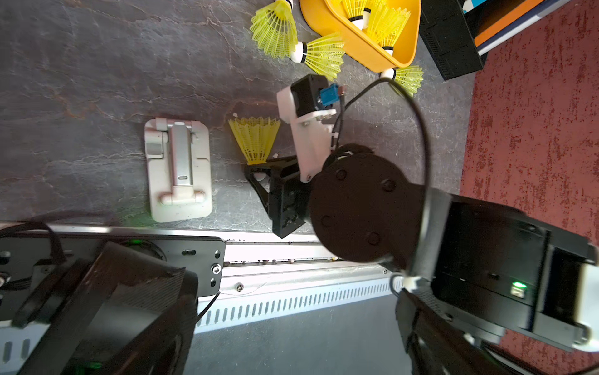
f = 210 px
Based on the image, should the gripper go right or left to line up with the yellow-green shuttlecock at pixel (254, 132)? left
gripper left of the white stand at pixel (177, 147)? Nope.
